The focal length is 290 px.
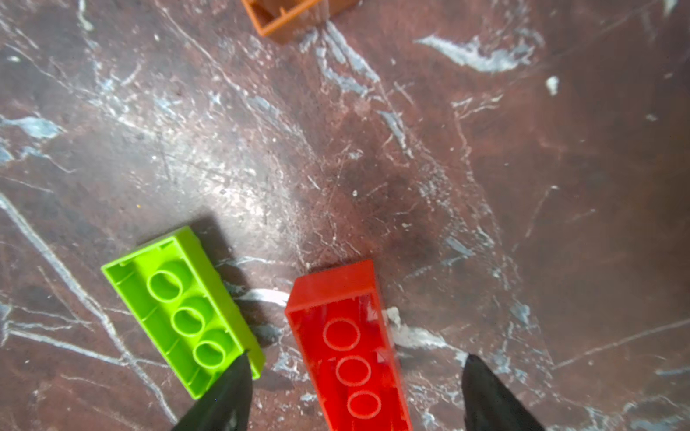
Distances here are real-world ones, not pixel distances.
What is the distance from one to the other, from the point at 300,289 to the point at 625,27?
0.136m

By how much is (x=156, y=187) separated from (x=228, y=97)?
4.4 cm

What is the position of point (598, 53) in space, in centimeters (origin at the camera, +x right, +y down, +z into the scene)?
(8.4, -5.0, 9.2)

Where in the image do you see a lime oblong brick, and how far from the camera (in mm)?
(182,307), 118 mm

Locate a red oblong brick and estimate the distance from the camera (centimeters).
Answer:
[346,342], 11.0 centimeters

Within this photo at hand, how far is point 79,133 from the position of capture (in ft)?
0.357

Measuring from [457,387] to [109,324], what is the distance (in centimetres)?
16.2

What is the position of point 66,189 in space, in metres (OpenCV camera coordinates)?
(-0.106, -0.010, 0.116)

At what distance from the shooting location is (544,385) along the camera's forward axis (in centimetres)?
14.0

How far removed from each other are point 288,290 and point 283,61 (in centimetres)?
8.4

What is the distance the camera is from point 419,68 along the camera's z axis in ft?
0.315

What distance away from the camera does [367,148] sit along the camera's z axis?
0.347 ft

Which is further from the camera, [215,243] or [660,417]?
[660,417]

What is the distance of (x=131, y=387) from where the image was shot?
15.0 cm

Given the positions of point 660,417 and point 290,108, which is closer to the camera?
point 290,108

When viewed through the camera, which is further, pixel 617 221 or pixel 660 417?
pixel 660 417

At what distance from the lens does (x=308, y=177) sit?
0.111 metres

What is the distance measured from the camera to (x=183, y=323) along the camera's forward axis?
123mm

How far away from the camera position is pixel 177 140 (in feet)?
0.355
